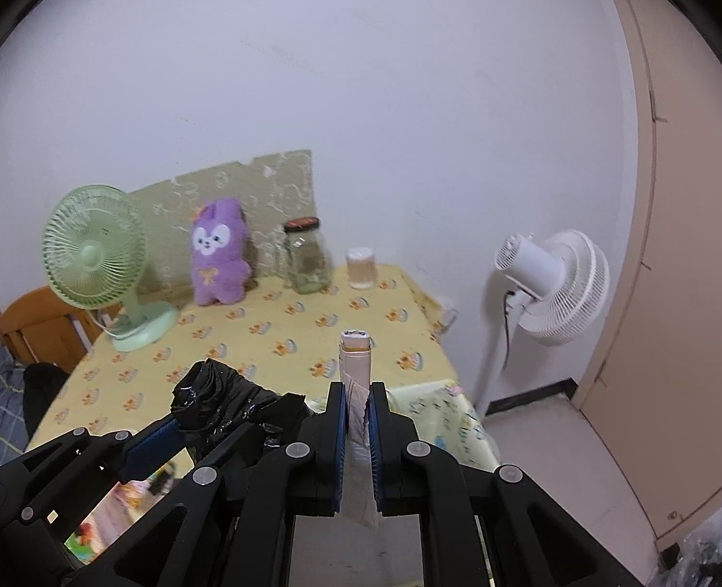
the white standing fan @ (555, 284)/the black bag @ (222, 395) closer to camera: The black bag
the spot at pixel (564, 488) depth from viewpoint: 72.9 cm
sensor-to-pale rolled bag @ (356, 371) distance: 11.0 cm
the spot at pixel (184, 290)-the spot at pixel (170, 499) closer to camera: The spot at pixel (170, 499)
